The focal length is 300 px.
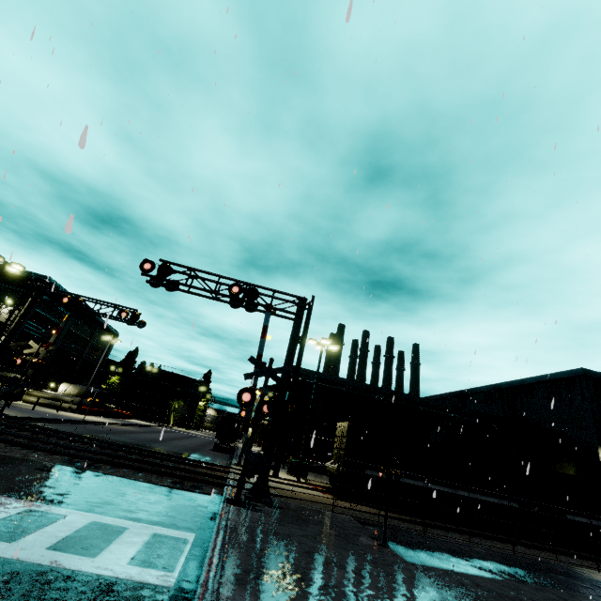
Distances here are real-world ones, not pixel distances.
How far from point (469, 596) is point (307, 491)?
11404mm

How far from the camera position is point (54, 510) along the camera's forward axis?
23.0 ft

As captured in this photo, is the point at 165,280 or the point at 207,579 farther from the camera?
the point at 165,280

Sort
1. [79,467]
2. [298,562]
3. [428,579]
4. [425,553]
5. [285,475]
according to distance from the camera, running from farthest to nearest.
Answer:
[285,475] > [79,467] > [425,553] > [428,579] > [298,562]

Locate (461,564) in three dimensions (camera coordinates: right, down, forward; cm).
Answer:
(548, 900, 1023)

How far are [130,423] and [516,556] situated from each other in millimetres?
45620

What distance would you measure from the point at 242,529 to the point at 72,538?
375cm

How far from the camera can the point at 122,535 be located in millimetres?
6484

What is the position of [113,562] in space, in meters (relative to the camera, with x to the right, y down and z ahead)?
(-3.32, 4.64, 5.33)

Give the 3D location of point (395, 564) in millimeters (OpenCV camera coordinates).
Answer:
(2446, 6783, 7711)

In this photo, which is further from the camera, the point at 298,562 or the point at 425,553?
the point at 425,553

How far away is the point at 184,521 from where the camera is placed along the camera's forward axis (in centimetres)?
825

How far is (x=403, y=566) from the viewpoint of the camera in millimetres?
7699

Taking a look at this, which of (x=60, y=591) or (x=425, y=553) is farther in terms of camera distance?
(x=425, y=553)

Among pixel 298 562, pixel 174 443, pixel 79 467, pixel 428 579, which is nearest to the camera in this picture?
pixel 298 562

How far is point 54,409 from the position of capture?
39.0 metres

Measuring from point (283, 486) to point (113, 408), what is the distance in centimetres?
5063

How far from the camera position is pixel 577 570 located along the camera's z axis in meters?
12.8

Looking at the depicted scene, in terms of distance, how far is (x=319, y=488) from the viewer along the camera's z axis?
1923cm

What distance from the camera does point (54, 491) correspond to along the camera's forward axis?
830 centimetres

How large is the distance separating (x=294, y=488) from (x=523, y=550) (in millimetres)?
10958

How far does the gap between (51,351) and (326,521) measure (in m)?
48.5

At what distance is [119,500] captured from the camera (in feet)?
28.7
